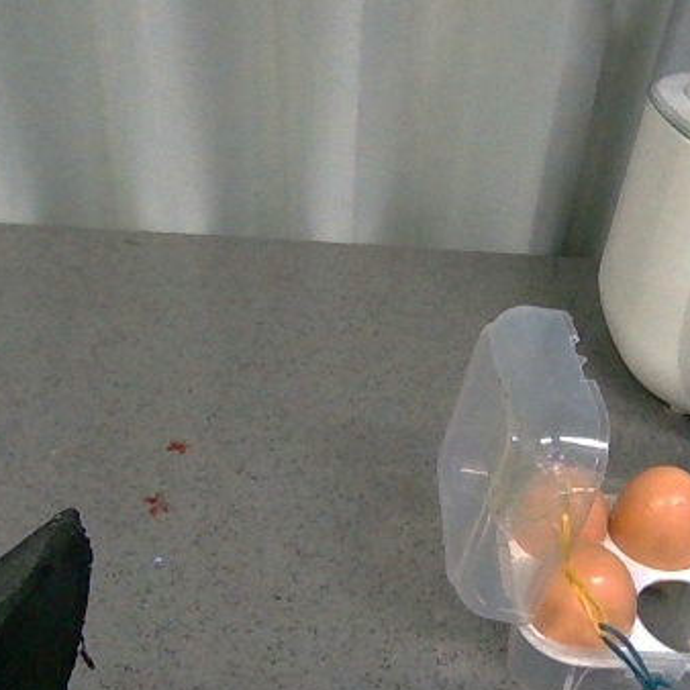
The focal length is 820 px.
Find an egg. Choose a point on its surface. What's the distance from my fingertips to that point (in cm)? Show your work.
Where the fingertips would meet: at (419, 541), depth ≈ 10.2 cm
Egg: at (660, 521), depth ≈ 34.4 cm
Forward = object depth - fingertip depth = 34.4 - 10.2 = 24.2 cm
Right of the fingertips ≈ 12.3 cm
Down from the fingertips ≈ 4.3 cm
Straight-line distance = sqrt(forward^2 + right^2 + down^2) = sqrt(24.2^2 + 12.3^2 + 4.3^2) = 27.5 cm
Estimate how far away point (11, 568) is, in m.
0.09
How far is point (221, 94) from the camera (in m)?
0.65
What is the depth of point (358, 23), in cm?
61.7
